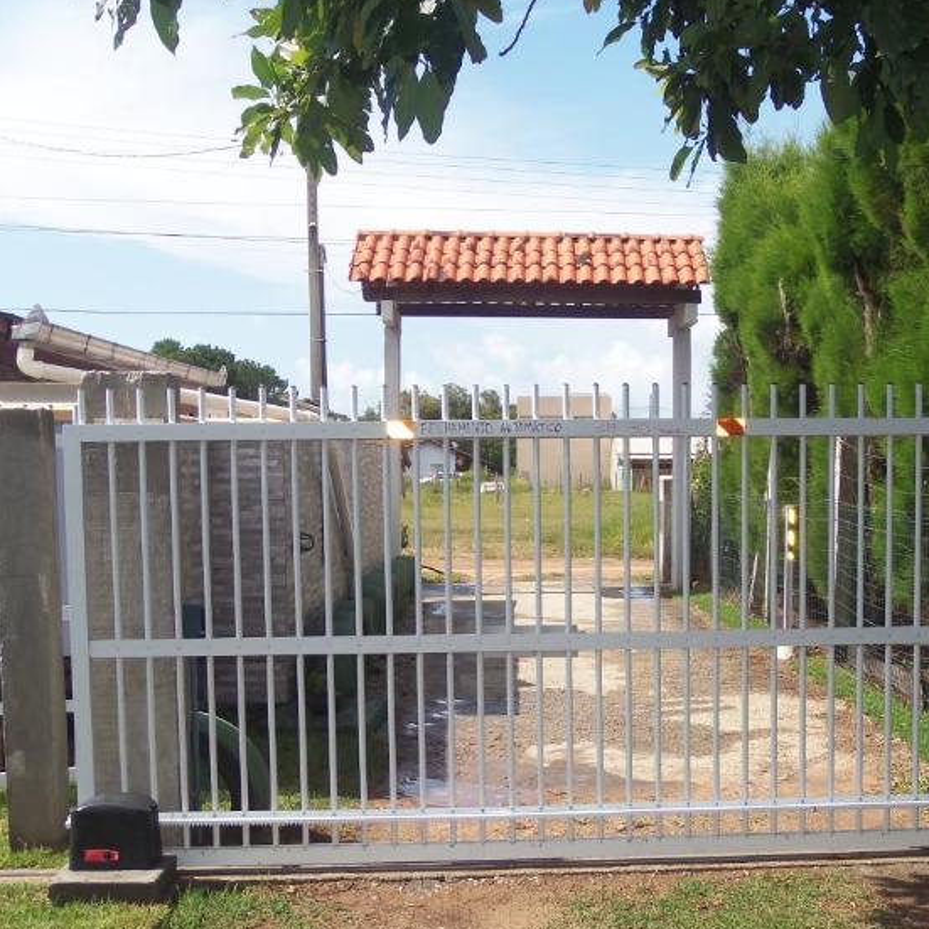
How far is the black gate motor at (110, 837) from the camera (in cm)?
487.1
